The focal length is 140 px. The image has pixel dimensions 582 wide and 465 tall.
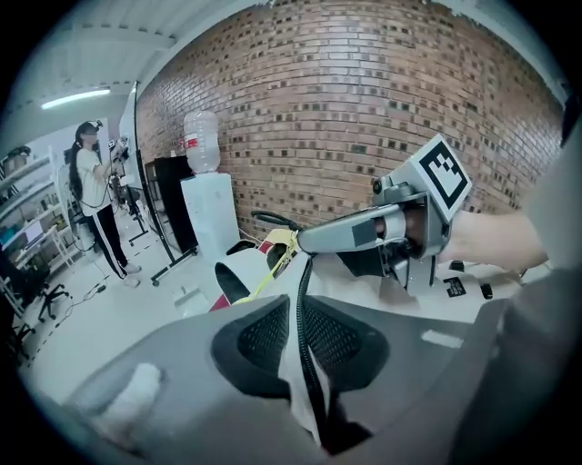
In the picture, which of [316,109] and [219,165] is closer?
[316,109]

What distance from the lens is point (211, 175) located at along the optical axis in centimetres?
86.6

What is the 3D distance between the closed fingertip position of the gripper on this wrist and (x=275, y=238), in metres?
0.330

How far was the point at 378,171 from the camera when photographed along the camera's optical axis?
732 mm

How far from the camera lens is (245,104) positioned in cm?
78.5

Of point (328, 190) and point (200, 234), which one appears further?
point (200, 234)

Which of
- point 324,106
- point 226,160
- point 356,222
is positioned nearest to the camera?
point 356,222

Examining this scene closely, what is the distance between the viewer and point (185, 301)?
840 millimetres

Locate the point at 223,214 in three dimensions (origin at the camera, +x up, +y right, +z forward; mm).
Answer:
(115, -550, 1013)

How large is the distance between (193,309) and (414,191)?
1.273 metres

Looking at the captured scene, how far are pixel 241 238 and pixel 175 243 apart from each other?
80.4cm

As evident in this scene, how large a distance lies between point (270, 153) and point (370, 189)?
0.734 meters

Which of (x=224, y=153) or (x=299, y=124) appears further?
(x=224, y=153)

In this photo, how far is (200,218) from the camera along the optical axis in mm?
934

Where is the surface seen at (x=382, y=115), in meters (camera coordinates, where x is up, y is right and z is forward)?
(0.654, 0.512, 0.570)

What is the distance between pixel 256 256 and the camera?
0.248 metres

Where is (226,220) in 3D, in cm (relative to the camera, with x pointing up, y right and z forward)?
(7.5, -54.2, 106.3)

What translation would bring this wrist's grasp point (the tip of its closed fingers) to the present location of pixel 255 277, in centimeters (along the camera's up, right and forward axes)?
(-2.1, -6.5, 9.1)

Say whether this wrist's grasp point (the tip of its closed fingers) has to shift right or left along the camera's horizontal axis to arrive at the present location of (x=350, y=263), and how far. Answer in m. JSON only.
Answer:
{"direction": "right", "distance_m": 0.068}

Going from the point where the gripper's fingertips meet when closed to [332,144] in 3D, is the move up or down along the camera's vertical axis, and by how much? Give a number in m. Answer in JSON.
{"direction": "up", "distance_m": 0.579}

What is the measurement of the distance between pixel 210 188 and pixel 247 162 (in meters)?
0.365

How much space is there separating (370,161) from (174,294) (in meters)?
1.759

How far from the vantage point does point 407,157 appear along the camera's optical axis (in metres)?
0.627

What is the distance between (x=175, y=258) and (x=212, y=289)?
2.388 feet

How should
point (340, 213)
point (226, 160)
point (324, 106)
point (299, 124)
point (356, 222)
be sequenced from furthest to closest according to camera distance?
1. point (226, 160)
2. point (340, 213)
3. point (299, 124)
4. point (324, 106)
5. point (356, 222)

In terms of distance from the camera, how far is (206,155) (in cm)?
81.5

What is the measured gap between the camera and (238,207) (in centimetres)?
125.1
